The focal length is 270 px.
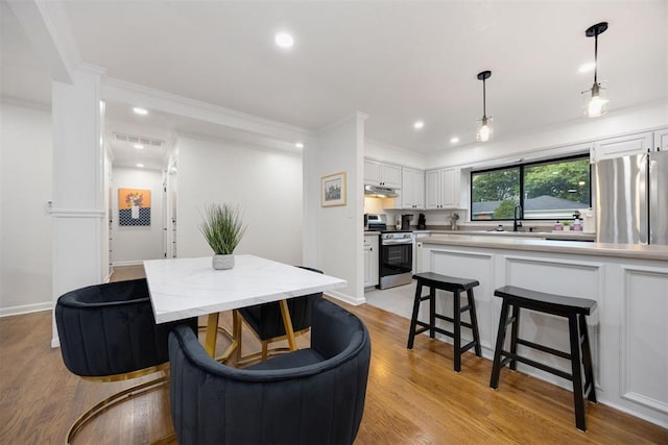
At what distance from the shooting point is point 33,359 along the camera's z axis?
2.09 metres

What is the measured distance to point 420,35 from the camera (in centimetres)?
204

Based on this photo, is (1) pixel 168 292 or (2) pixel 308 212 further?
(2) pixel 308 212

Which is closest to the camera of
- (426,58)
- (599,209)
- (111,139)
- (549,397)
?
(549,397)

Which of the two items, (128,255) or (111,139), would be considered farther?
(128,255)

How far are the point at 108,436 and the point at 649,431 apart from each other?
2774 mm

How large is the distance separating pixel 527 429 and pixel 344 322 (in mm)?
1254

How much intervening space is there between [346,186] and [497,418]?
2745 mm

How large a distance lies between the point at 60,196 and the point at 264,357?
7.28 ft

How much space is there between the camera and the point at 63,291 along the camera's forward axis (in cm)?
229

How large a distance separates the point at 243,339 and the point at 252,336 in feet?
0.30

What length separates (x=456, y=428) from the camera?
142cm

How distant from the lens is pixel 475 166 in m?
4.93

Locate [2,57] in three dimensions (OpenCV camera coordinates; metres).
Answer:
(-2.82, -1.40, 2.28)

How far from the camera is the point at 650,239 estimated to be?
2.74 m

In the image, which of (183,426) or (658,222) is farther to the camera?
(658,222)

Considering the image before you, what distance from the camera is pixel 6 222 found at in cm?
301

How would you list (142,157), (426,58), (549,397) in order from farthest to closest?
(142,157)
(426,58)
(549,397)

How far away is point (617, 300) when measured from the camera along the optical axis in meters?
1.55

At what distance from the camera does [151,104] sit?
290cm

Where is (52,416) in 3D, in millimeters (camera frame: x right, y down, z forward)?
(-1570, 1084, 1500)

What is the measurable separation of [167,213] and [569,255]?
20.7 ft

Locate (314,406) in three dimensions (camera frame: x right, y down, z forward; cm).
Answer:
(-5, 45, 65)
